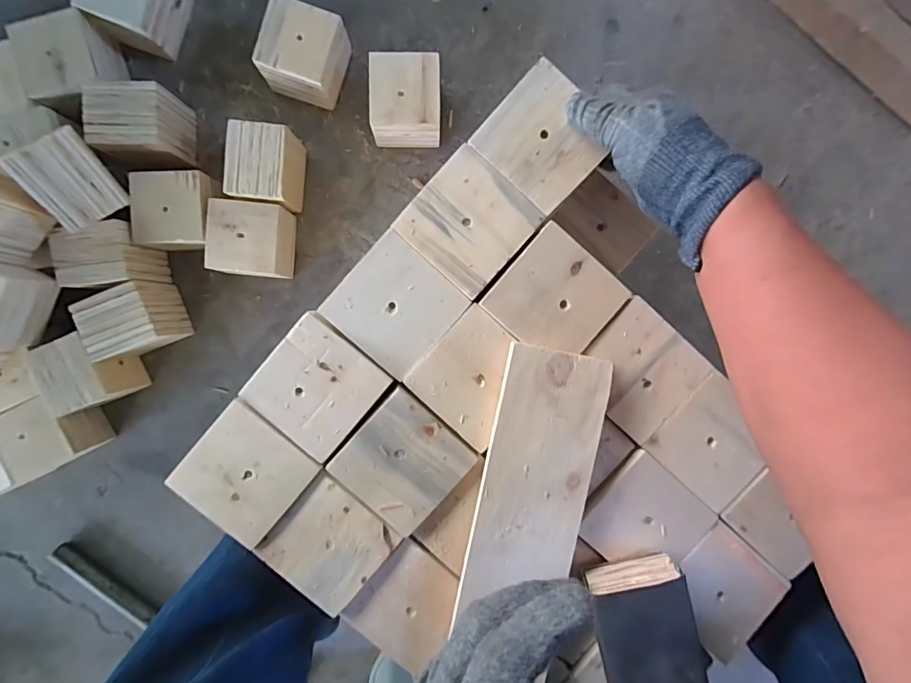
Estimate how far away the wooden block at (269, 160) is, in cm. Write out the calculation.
Endpoints: (228, 120), (300, 212)
Physical size ~ 15.9 cm
Apparent size = sqrt((300 - 228)**2 + (212 - 120)**2) = 117 px
Focal length ~ 450 px
Distance = focal length * physical size / apparent size = 450 * 15.9 / 117 = 61.2 cm
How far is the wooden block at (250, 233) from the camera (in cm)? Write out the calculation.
Endpoints: (204, 240), (296, 240)
Physical size ~ 12.6 cm
Apparent size = 296 - 204 = 92 px
Distance = focal length * physical size / apparent size = 450 * 12.6 / 92 = 61.6 cm
